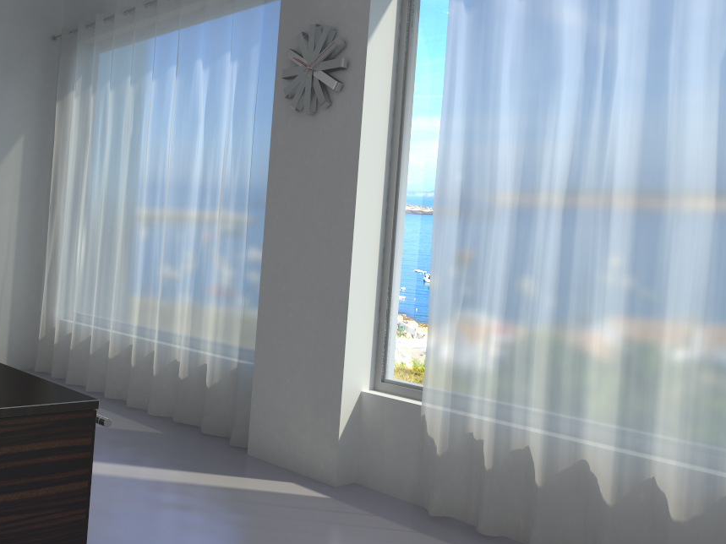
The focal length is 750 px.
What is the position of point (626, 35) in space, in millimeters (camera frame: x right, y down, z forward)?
(1077, -966, 3081)

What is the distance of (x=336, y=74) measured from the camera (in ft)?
13.5

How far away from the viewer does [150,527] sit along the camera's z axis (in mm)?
3204

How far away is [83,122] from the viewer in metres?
6.34

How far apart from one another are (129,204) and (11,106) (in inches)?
73.6

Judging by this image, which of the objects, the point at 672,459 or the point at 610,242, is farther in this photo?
the point at 610,242

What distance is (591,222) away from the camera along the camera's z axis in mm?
3165

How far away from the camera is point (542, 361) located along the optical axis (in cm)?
327

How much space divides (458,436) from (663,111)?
169 cm

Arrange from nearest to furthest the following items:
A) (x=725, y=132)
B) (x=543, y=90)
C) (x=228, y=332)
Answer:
(x=725, y=132), (x=543, y=90), (x=228, y=332)

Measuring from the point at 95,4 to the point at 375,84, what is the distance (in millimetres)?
3635

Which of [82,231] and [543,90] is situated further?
[82,231]

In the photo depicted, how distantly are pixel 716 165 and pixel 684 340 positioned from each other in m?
0.66

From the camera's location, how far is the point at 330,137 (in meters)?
4.14

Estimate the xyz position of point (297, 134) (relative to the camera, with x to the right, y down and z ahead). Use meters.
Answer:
(-0.38, -0.80, 4.32)

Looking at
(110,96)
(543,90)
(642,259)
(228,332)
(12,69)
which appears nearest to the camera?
(642,259)

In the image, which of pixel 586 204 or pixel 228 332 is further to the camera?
pixel 228 332

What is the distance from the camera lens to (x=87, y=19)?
6522 millimetres

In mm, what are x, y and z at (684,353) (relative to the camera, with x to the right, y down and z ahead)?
(1205, 306, 2863)

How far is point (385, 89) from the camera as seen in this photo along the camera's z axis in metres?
4.10

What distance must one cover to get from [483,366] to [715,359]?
1.03 metres

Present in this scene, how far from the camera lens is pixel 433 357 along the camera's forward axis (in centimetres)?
368

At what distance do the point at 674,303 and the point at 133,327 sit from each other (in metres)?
4.06
